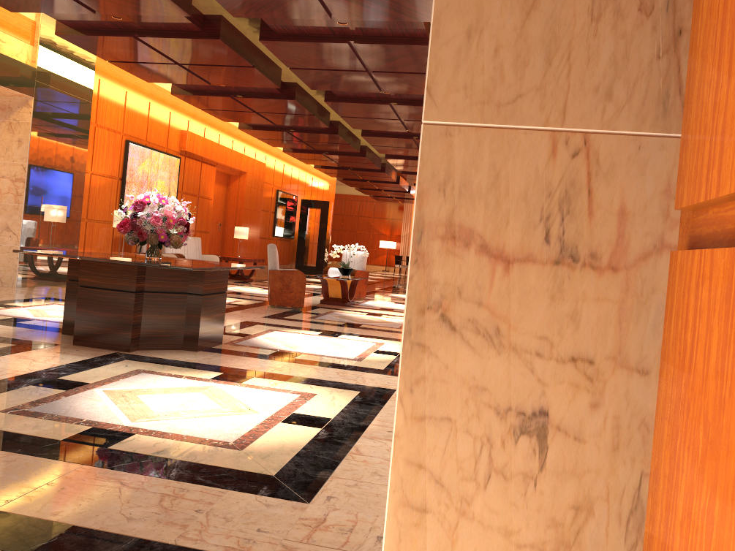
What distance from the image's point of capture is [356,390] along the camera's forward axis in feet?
15.3

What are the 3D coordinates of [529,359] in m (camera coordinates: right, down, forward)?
(0.21, 0.11, 0.86)

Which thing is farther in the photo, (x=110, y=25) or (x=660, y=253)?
(x=110, y=25)

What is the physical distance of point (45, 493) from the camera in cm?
244

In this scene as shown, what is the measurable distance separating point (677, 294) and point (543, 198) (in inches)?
8.2

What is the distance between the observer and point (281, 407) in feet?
13.1

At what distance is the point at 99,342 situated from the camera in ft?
17.5

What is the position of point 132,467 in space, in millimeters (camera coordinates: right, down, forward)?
(-998, 812, 2783)

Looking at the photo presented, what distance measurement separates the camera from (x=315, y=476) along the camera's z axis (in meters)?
2.88

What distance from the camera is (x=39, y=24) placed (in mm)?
9150

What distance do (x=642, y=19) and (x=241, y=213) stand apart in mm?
16584

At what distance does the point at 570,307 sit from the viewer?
2.79 ft

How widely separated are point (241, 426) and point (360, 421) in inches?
28.1

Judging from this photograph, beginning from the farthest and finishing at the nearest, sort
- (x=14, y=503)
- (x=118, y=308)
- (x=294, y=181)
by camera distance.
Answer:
(x=294, y=181) → (x=118, y=308) → (x=14, y=503)

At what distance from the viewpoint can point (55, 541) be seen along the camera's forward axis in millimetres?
2090

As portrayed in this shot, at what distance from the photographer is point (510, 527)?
2.87 ft

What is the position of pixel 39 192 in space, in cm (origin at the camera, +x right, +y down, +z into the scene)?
(-484, -123, 953)

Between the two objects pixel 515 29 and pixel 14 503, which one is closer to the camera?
pixel 515 29

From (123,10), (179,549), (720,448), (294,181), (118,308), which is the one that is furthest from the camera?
(294,181)

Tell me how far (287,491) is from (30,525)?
93cm

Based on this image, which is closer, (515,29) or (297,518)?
(515,29)

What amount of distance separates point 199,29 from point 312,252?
17.0 meters

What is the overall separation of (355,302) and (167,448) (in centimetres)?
907
